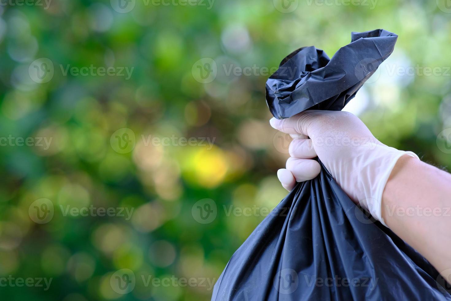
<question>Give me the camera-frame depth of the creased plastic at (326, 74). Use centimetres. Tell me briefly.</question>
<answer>The camera is 45.8 cm from the creased plastic at (326, 74).</answer>
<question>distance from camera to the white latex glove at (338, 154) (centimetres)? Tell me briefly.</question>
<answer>About 47.1 cm.</answer>
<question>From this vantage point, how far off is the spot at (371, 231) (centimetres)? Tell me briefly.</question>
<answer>42.6 cm.</answer>
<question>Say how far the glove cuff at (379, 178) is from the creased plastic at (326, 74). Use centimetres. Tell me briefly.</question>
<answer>I'd say 11.9 cm.</answer>
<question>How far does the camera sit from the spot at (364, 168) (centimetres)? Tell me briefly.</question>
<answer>The depth is 45.1 cm.</answer>
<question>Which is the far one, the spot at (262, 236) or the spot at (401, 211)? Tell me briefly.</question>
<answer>That would be the spot at (262, 236).</answer>
